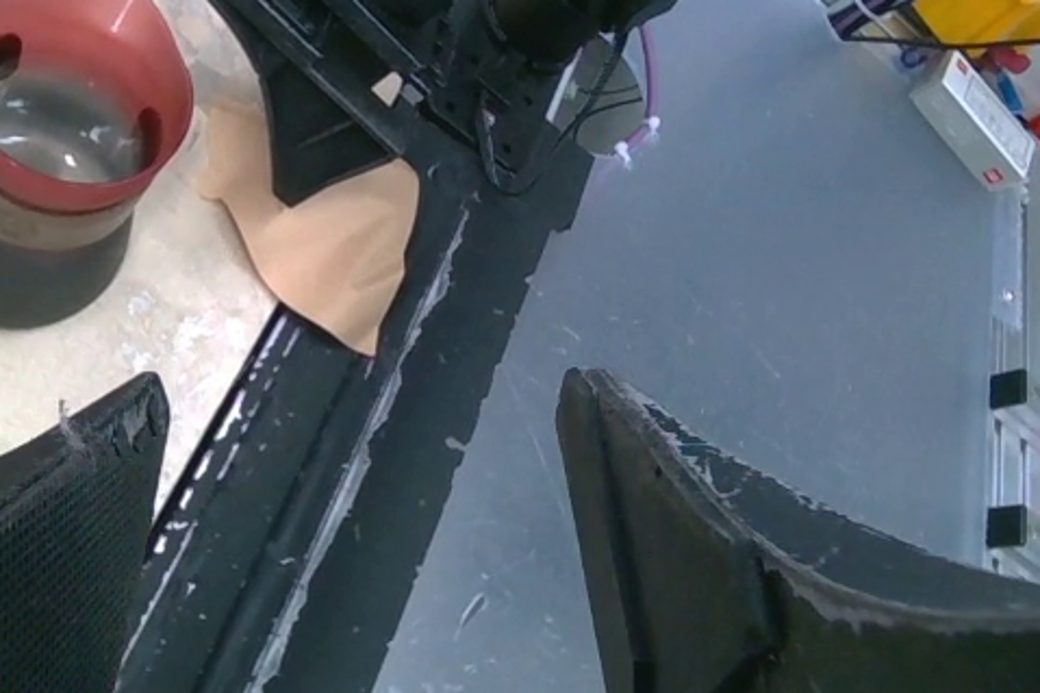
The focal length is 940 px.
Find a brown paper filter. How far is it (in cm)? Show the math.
Pixel: (324, 244)
Endpoints: (200, 193), (402, 264)
Apparent size = √((402 - 200)² + (264 - 193)²) = 214 px
Real size ≈ 10.4 cm
Distance = focal length · real size / apparent size = 940 · 10.4 / 214 = 45.7 cm
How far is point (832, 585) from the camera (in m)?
0.069
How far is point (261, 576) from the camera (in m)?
0.385
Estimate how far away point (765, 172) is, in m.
0.656
